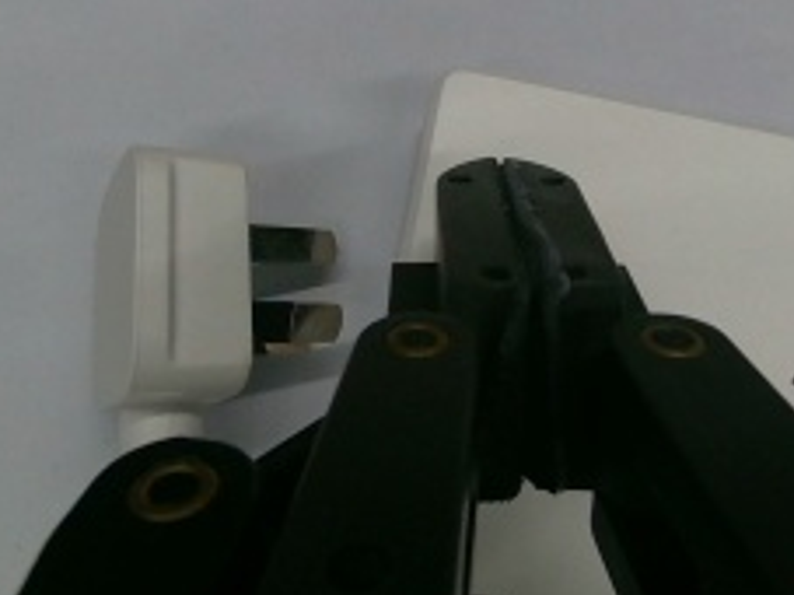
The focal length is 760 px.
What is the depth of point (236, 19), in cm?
14.9
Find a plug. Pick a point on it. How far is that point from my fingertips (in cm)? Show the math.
Where the fingertips would meet: pixel (516, 264), depth ≈ 11.2 cm
Plug: pixel (187, 260), depth ≈ 10.2 cm
Forward = object depth − fingertip depth = 10.2 − 11.2 = -1.0 cm
Right of the fingertips ≈ -4.5 cm
Down from the fingertips ≈ -0.1 cm
Distance = √(forward² + right² + down²) = √((-1.0)² + (-4.5)² + (-0.1)²) = 4.6 cm
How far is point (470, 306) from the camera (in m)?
0.08
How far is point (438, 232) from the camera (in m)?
0.09
